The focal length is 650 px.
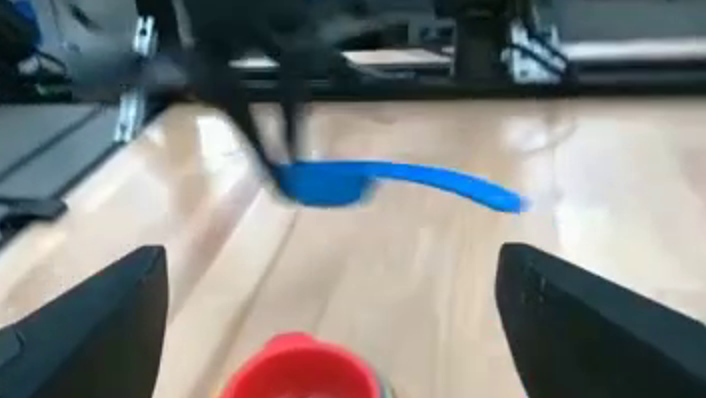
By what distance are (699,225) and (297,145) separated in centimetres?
27.7

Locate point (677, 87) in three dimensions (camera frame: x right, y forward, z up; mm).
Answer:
(297, 636, 105)

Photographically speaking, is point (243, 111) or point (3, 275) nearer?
point (243, 111)

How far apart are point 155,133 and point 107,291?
0.619m

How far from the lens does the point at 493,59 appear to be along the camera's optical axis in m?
0.662

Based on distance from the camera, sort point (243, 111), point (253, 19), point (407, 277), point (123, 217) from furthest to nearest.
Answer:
point (123, 217), point (407, 277), point (243, 111), point (253, 19)

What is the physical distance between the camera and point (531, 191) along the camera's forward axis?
20.02 inches

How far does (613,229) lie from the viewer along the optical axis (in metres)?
0.456

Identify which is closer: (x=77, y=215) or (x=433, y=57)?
(x=77, y=215)

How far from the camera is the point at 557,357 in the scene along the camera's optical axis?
0.093 m

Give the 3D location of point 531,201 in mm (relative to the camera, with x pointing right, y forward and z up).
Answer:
(128, 497, -1)

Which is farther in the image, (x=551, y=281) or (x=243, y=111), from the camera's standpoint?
(x=243, y=111)

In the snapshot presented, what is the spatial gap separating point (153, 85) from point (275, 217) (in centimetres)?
20.1

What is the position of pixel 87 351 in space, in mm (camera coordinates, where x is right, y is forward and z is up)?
(-30, 70, -17)

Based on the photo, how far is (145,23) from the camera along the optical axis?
0.697 m

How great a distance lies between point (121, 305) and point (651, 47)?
0.759m

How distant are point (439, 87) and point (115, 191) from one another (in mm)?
341

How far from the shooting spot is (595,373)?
0.279ft

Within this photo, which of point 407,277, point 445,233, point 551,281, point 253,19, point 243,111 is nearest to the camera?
point 551,281

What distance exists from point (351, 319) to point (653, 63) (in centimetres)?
45.9

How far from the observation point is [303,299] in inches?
16.20

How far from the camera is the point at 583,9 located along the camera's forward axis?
3558 mm

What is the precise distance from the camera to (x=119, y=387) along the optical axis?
0.264 feet
